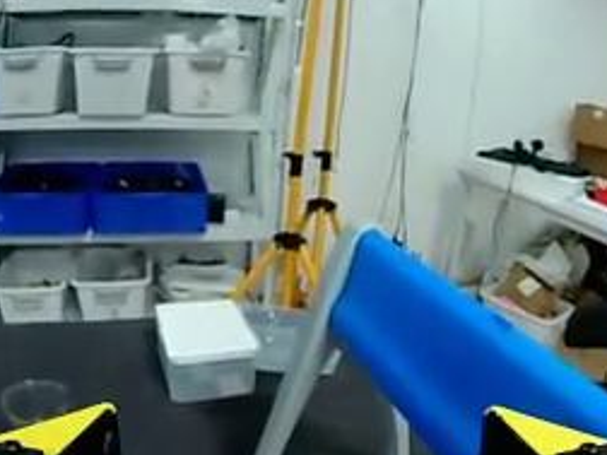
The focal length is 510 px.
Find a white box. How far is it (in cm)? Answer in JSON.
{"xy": [205, 340], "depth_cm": 56.4}
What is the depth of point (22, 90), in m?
1.47
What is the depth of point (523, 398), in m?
0.18
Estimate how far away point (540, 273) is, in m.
2.57
